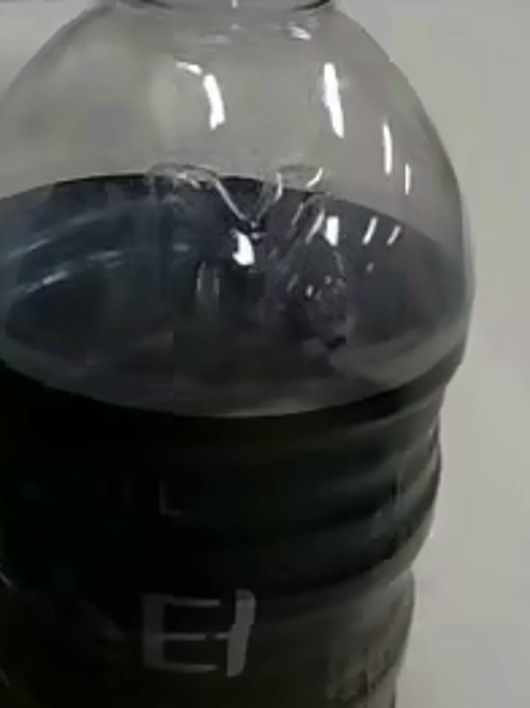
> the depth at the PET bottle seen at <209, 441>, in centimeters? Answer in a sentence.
From the viewpoint of this photo, the PET bottle seen at <209, 441> is 11.4 centimeters away.
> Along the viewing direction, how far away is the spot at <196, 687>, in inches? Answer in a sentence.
Along the camera's viewing axis, the spot at <196, 687> is 5.3 inches out.
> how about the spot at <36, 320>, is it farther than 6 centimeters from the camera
yes
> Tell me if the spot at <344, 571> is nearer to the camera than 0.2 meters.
yes
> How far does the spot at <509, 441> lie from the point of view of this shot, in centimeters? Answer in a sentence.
The estimated depth of the spot at <509, 441> from the camera is 32.4 centimeters.
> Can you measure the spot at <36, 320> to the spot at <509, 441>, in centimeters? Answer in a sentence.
From the spot at <36, 320> to the spot at <509, 441> it is 23.2 centimeters.
